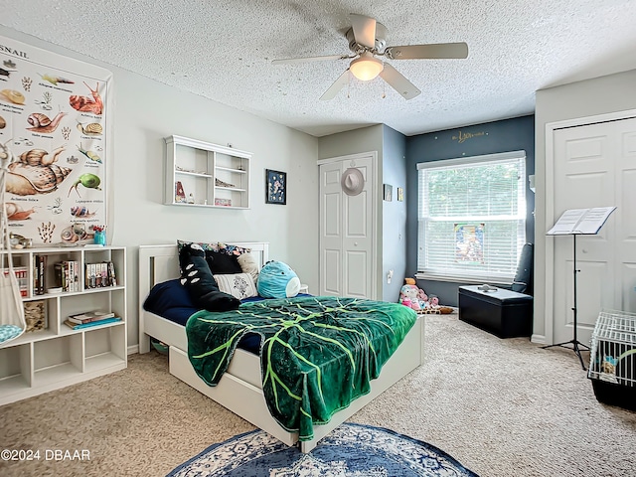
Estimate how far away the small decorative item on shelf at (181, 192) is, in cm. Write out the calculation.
Endpoints: (180, 181), (180, 202)
Real size ≈ 22.0 cm
Size in the image = 202 − 181 = 21 px
Focal length ≈ 330 px
Distance = focal length × real size / size in the image = 330 × 22.0 / 21 = 345.7 cm
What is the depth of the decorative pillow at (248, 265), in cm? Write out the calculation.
Endpoints: (241, 253), (256, 282)
Real size ≈ 34.3 cm
Size in the image = √((256 − 241)² + (282 − 253)²) = 33 px
Distance = focal length × real size / size in the image = 330 × 34.3 / 33 = 343.0 cm
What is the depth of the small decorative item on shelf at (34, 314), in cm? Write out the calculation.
Endpoints: (35, 300), (35, 331)
Real size ≈ 23.6 cm
Size in the image = 331 − 300 = 31 px
Distance = focal length × real size / size in the image = 330 × 23.6 / 31 = 251.2 cm
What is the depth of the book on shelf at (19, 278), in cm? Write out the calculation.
Endpoints: (23, 266), (23, 298)
Real size ≈ 21.9 cm
Size in the image = 298 − 266 = 32 px
Distance = focal length × real size / size in the image = 330 × 21.9 / 32 = 225.8 cm
